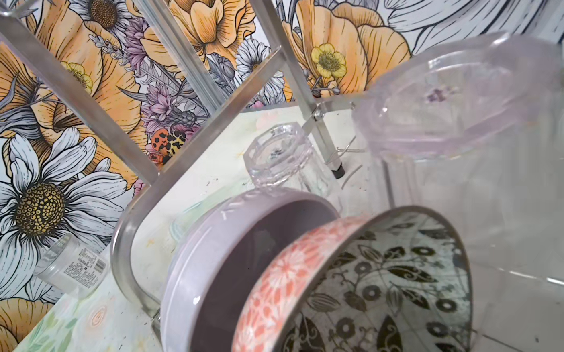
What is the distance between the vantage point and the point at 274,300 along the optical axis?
7.3 centimetres

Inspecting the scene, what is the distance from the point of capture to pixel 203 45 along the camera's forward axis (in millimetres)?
642

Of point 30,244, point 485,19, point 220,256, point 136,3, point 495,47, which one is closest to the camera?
point 220,256

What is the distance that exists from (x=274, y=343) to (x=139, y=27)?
28.39 inches

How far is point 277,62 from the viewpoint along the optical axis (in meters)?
0.251

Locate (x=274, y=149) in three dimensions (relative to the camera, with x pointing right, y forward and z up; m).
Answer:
(-0.007, 0.191, 0.016)

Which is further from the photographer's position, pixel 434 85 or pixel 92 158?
pixel 92 158

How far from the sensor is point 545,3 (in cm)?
30.6

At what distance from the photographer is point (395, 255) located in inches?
5.16

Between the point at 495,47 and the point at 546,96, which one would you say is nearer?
the point at 546,96

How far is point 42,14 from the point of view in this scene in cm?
48.8

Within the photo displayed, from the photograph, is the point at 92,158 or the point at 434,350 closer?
the point at 434,350

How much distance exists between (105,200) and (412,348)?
2.114 ft

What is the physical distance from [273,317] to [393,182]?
0.080 meters

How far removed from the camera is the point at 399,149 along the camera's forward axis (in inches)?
4.51

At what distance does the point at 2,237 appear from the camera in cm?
44.8

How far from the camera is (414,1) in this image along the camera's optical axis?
35.9cm

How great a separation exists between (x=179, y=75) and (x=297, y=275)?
2.328ft

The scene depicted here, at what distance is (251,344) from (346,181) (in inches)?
10.45

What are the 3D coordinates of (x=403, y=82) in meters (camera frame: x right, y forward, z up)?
(0.054, 0.136, 0.039)

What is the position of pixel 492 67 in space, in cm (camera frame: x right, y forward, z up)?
(7.6, 11.6, 3.6)

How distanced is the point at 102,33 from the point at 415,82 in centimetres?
65.2

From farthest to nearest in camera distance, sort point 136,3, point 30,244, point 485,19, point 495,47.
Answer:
point 136,3, point 30,244, point 485,19, point 495,47
